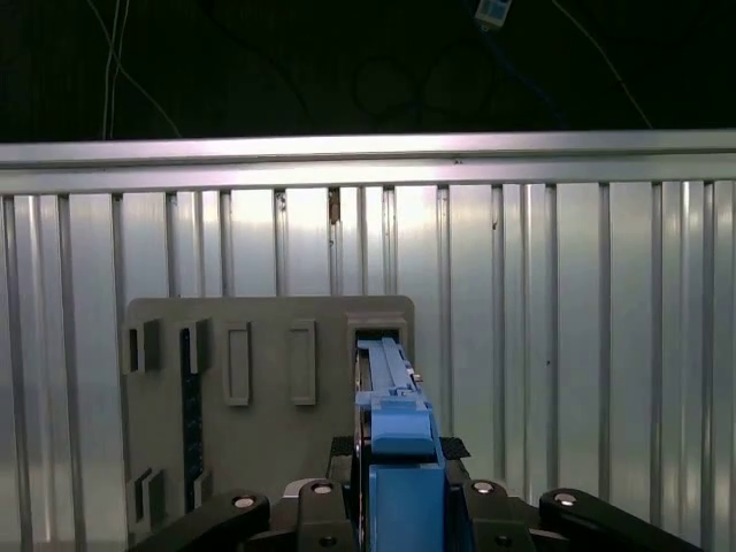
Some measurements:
Judging from the image, how far is the disk at (391,392) from the holder plate at (266,461)? 213 mm.
At what distance from the camera does the disk at (391,392) appear? 159 mm.
how far apart pixel (444,166) and pixel (291,269) 135 mm.
Camera-to-holder plate at (266,461) range? 332 mm.
From the camera, how far is pixel (444,166)? 334 mm.
Let me check the distance from pixel (298,320) to pixel (485,289). 139 mm.
What's the distance from my viewpoint to pixel (427,40)? 1146 mm.
